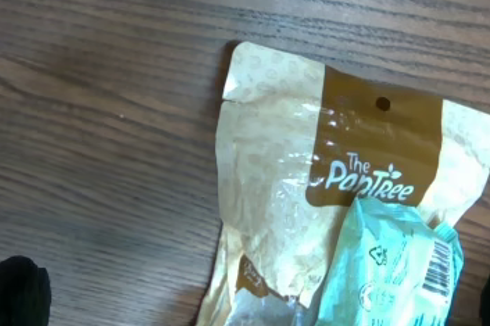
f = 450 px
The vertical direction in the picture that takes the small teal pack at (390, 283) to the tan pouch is up.
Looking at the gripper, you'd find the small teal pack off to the right in this shot.
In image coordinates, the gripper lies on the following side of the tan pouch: left.
